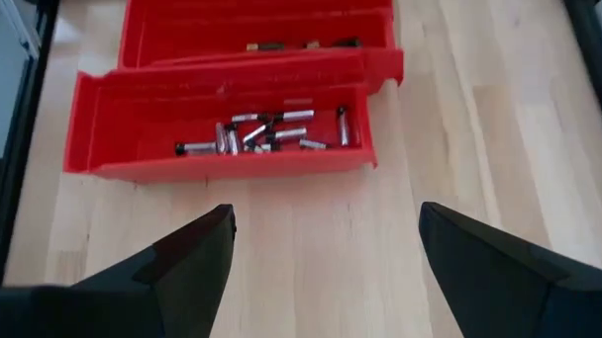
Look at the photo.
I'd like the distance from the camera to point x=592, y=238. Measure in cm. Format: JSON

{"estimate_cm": 35.2}

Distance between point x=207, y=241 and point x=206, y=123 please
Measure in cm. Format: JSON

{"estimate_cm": 34.3}

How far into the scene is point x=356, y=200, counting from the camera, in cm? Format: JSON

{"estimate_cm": 37.2}

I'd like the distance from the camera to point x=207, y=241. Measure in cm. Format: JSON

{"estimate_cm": 8.1}

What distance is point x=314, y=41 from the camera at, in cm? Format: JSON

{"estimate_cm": 42.0}

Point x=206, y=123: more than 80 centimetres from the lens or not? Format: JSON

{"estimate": false}

